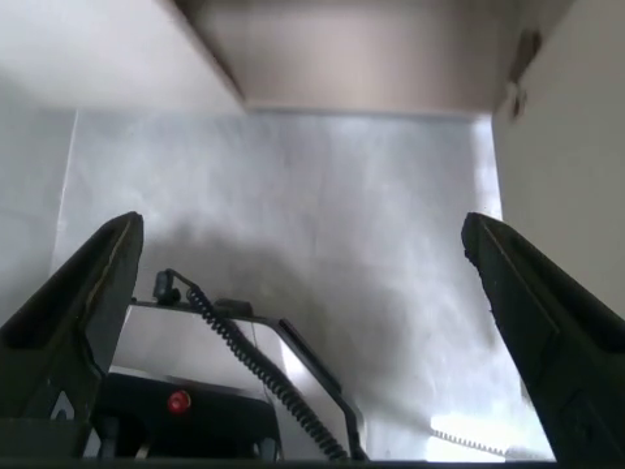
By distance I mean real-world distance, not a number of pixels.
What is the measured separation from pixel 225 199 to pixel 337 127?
244 mm

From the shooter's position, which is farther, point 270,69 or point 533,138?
point 270,69

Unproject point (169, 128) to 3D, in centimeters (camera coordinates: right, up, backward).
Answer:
(-28.1, 20.9, -82.3)

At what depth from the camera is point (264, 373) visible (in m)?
0.511

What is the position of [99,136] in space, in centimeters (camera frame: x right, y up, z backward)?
(-43.7, 20.2, -84.4)

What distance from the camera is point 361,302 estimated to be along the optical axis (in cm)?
73.9

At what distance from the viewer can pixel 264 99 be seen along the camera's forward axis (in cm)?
66.8

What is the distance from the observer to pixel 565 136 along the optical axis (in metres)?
0.402

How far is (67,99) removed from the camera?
698 mm

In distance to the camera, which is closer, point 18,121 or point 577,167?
point 577,167

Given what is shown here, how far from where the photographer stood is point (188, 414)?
52.9 centimetres

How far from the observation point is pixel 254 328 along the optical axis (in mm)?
549

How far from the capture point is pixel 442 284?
0.721 m

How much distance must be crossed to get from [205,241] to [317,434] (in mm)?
407

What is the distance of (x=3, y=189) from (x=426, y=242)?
740mm

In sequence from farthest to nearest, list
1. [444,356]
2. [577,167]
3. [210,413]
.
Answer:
[444,356] > [210,413] > [577,167]

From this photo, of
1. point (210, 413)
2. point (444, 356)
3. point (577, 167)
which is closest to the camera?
point (577, 167)

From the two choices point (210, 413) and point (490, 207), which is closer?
point (210, 413)

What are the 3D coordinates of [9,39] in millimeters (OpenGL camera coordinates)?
(-368, 237, -487)

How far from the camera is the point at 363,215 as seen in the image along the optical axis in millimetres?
752

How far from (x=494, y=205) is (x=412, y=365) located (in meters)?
0.292

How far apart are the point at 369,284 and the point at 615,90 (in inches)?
18.60

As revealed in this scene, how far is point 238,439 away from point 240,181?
0.446 meters
